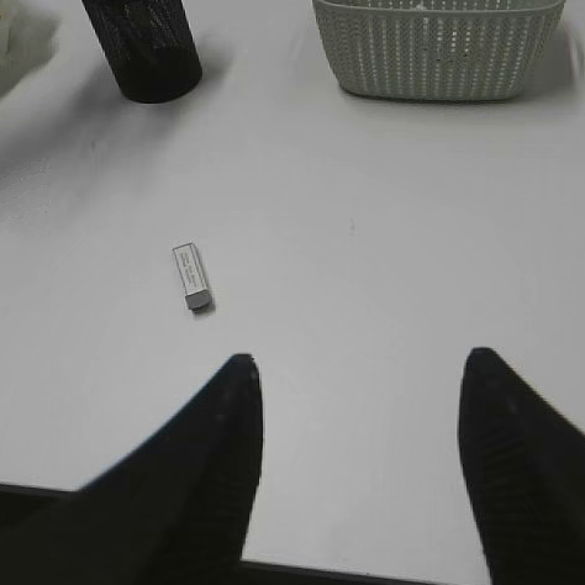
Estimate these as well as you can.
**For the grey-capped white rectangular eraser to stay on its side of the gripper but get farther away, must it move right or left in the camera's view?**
left

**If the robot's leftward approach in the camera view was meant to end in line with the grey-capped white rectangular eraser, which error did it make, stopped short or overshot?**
stopped short

